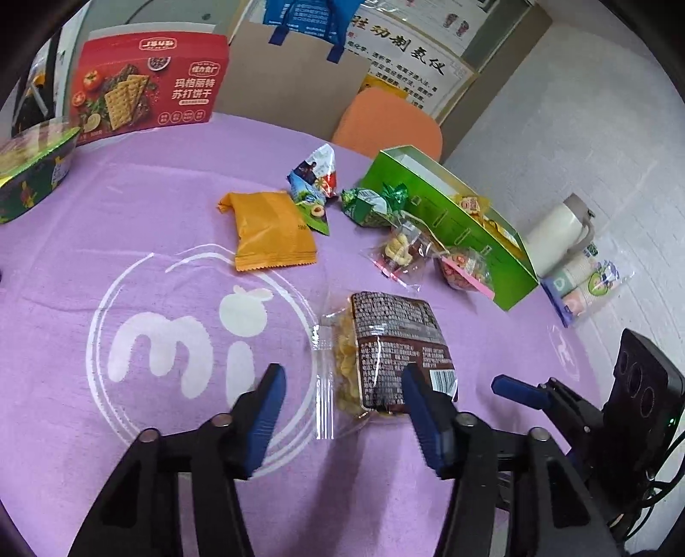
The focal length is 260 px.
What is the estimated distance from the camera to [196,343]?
128 mm

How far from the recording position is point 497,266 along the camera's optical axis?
30.3 centimetres

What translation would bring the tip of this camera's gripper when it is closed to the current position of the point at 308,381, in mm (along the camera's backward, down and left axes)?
(-17, 12, 21)

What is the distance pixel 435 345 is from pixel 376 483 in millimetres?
91

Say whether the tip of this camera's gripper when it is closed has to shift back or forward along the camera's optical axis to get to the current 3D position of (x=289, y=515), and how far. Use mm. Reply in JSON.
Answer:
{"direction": "back", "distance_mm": 35}

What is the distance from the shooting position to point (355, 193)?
10.48 inches

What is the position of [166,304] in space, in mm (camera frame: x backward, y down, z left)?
(-131, 2, 105)

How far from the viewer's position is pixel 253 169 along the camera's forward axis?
25.8 centimetres

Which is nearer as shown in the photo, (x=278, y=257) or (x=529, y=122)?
(x=278, y=257)

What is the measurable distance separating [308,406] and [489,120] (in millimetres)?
1264

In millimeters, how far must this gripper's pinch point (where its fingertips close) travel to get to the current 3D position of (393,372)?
27

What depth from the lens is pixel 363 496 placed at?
0.382ft

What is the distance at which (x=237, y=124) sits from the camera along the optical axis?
0.33 metres

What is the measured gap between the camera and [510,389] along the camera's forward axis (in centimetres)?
17.1

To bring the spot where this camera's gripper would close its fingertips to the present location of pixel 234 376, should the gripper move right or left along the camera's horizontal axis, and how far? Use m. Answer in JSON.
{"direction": "left", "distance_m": 0.058}

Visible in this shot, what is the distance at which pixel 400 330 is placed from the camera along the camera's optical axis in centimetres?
15.3

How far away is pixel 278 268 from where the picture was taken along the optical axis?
0.19m

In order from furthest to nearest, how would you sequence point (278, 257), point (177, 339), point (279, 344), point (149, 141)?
point (149, 141), point (278, 257), point (279, 344), point (177, 339)

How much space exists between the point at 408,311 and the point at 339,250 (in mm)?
100

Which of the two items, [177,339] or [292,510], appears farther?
[177,339]

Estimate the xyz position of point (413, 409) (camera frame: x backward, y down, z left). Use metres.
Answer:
(-0.101, 0.045, -0.029)

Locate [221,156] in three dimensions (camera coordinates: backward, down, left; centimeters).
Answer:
(-24.9, -16.8, 14.2)

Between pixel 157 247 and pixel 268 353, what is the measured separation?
0.11m

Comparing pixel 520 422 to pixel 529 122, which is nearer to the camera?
pixel 520 422

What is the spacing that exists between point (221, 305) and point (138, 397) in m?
0.08

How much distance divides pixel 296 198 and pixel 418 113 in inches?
27.49

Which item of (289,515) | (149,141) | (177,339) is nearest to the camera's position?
(289,515)
